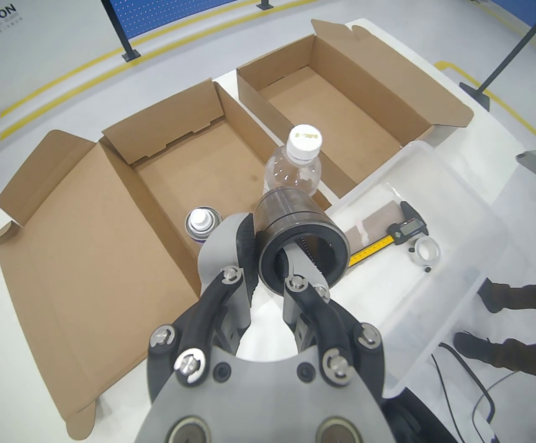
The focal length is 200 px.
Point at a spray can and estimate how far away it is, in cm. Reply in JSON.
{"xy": [203, 222], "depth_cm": 22.1}
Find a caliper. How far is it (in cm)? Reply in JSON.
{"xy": [402, 233], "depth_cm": 33.2}
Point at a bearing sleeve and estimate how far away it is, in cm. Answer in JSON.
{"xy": [293, 209], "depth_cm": 12.6}
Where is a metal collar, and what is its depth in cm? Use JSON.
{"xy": [427, 252], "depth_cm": 34.0}
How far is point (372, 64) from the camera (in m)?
0.41
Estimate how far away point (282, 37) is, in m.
1.76
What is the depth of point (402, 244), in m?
0.34
